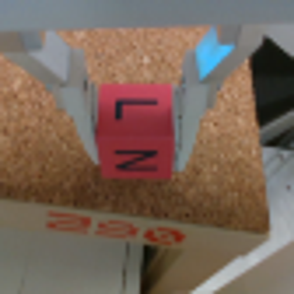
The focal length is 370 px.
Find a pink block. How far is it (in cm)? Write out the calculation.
Position in the image: (134, 131)
Opposite edges: (96, 131), (173, 131)
Size in the image = 173 - 96 = 77 px
True size ≈ 3.9 cm
Distance from the camera = focal length * true size / size in the image = 370 * 3.9 / 77 = 18.7 cm
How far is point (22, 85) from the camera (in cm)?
22.7
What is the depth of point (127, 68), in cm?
25.4
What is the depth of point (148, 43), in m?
0.271
